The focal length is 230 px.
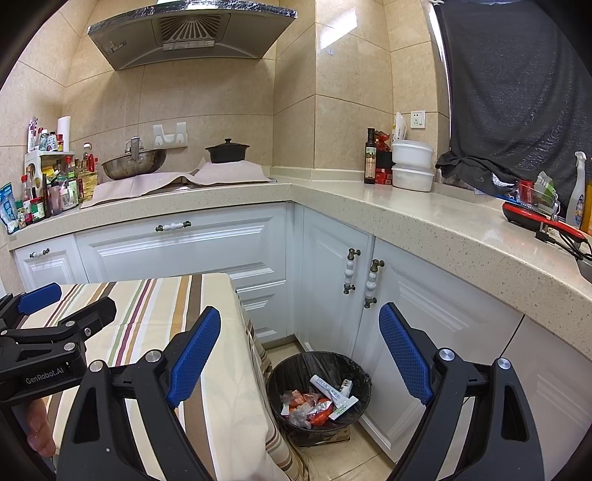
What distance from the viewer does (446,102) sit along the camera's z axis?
0.706 meters

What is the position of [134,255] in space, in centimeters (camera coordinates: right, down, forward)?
(-54.3, 2.3, 60.7)

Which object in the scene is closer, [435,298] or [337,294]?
[435,298]

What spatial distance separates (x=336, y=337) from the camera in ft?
2.200

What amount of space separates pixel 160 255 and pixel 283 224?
0.447 metres

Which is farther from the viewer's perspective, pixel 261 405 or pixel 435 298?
pixel 435 298

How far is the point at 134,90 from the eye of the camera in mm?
756

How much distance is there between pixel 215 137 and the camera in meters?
1.077

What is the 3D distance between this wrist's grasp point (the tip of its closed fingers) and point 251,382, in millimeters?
245

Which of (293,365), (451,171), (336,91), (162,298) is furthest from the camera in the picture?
(336,91)

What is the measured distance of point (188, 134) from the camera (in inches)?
39.49

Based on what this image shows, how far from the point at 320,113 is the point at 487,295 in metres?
0.834

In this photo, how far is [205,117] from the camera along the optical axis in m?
1.009

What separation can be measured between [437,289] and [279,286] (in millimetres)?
658

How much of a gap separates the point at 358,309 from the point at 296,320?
0.483 metres

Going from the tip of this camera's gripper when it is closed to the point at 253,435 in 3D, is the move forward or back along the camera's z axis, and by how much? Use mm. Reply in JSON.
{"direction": "forward", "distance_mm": 78}

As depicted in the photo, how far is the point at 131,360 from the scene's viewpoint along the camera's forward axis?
28.2cm

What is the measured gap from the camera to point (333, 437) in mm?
553

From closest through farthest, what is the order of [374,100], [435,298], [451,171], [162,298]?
[435,298]
[162,298]
[451,171]
[374,100]

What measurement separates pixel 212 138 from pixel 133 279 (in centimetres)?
84.1

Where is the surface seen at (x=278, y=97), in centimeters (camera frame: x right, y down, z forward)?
(-11.4, -84.5, 106.9)

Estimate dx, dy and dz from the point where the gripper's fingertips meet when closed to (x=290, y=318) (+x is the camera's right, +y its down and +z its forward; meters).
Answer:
(-0.038, 0.278, 0.865)

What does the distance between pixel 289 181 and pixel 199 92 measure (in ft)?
2.601

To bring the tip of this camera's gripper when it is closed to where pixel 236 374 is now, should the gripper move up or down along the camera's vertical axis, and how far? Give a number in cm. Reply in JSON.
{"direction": "down", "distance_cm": 15.6}

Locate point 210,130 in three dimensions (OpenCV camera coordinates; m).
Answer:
(-0.479, -0.643, 1.050)

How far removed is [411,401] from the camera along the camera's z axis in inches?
15.12

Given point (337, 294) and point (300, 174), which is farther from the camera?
point (300, 174)
